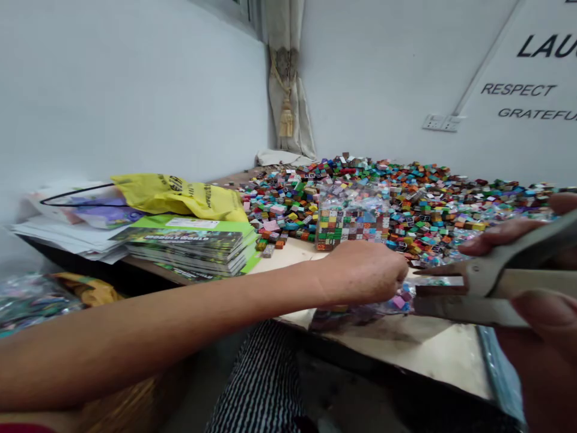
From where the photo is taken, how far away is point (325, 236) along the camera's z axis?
1.654 ft

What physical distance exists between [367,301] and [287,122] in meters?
1.339

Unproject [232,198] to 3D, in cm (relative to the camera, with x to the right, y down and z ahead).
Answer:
(-17.4, -7.6, 64.1)

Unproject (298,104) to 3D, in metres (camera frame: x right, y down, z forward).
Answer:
(0.066, -0.875, 1.144)

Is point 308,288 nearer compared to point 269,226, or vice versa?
point 308,288

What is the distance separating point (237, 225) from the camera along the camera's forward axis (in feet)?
1.716

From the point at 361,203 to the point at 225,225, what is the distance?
0.374 m

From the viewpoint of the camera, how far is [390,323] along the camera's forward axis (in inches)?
10.12

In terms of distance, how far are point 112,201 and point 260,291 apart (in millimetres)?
630

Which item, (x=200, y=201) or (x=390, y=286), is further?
(x=200, y=201)

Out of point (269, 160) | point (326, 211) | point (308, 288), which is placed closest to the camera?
point (308, 288)

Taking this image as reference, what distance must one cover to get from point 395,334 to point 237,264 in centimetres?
35.2

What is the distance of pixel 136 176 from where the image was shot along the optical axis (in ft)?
1.919

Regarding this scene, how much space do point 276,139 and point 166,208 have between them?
1040 millimetres

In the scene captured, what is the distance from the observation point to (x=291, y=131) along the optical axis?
122.9 centimetres

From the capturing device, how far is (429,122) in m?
0.928

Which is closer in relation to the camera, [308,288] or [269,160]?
[308,288]

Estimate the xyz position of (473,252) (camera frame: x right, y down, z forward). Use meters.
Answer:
(0.127, 0.033, 0.114)

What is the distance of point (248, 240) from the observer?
0.490 m

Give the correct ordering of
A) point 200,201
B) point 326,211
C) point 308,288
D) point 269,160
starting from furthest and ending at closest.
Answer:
point 269,160 → point 200,201 → point 326,211 → point 308,288

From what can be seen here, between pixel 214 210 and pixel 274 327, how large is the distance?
41.6cm

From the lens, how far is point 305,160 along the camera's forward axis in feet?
4.322

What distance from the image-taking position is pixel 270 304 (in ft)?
0.446
